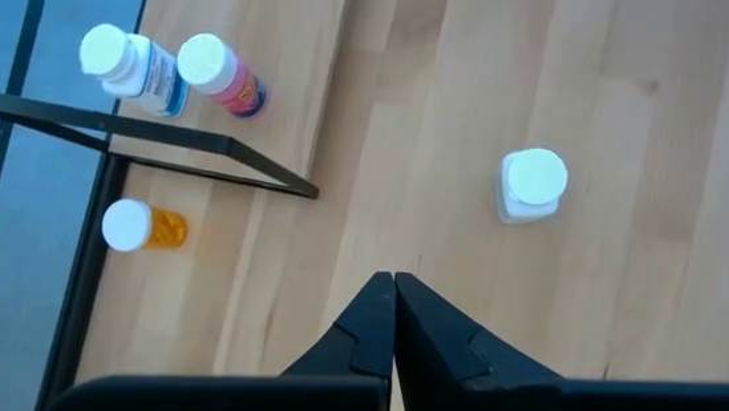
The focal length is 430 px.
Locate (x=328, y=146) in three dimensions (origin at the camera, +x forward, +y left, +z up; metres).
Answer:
(0.412, 0.035, 0.055)

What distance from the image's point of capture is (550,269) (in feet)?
1.193

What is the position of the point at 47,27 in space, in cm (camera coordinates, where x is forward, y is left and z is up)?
(147.4, 110.6, 62.0)

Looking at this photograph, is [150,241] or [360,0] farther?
[360,0]

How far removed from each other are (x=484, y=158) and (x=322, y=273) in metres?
0.179

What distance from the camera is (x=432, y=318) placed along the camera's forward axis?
3.06 inches

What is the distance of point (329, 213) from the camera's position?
0.402 metres

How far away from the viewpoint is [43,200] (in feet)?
4.500

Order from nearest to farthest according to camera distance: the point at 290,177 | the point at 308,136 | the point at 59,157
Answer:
1. the point at 290,177
2. the point at 308,136
3. the point at 59,157

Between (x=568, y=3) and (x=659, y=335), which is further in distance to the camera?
(x=568, y=3)

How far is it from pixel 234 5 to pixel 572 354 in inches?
16.84

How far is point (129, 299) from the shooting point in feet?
1.391

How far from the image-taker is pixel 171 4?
0.410m

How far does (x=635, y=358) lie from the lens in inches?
13.47

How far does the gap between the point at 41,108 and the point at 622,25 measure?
45.1cm

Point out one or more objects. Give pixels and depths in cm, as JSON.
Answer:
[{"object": "pink-red bottle", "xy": [219, 76], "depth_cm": 30.4}, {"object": "orange bottle", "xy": [142, 228], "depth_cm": 36.3}, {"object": "white bottle", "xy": [534, 189], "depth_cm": 29.7}]

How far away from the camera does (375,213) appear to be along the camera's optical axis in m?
0.396
